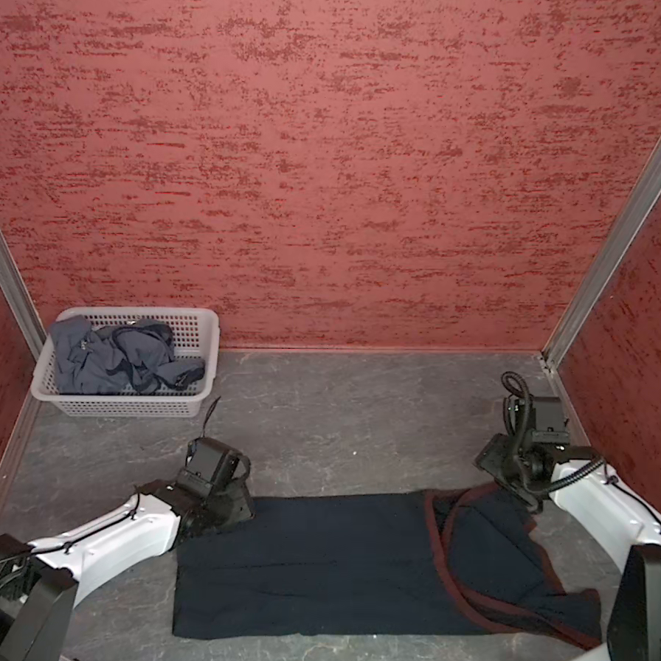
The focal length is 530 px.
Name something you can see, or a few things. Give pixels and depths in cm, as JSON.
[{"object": "navy tank top red trim", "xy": [417, 563], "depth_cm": 89.2}, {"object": "white plastic laundry basket", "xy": [92, 361], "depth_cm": 110.1}, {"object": "grey-blue tank top in basket", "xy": [88, 356], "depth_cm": 111.2}]
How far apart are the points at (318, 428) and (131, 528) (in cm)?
59.2
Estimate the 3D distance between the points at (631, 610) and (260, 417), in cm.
74.9
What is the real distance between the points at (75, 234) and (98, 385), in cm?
29.9
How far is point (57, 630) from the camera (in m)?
0.458
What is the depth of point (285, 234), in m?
1.030
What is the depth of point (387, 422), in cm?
112.1
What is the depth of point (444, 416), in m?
1.133
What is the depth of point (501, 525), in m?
0.954
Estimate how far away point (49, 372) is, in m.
1.084
